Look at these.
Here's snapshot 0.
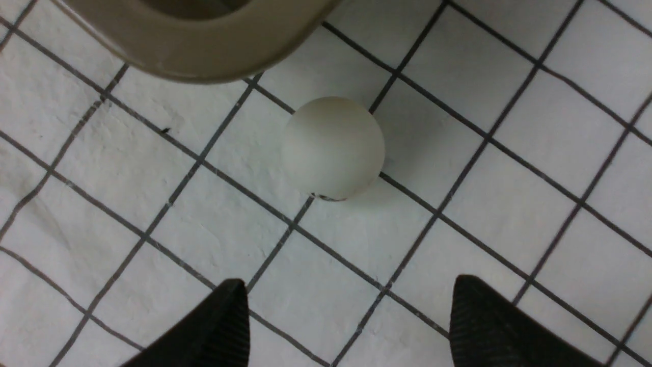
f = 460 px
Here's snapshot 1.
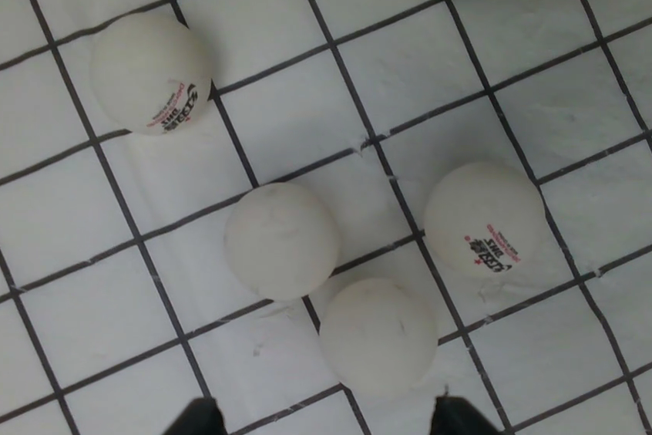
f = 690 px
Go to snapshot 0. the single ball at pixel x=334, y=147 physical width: 4cm.
